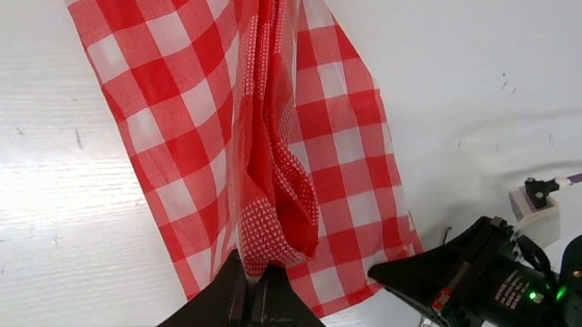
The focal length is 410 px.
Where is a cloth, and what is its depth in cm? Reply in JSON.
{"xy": [261, 150], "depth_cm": 12.7}
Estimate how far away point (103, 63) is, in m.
0.335
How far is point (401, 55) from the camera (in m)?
0.401
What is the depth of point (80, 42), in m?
0.340
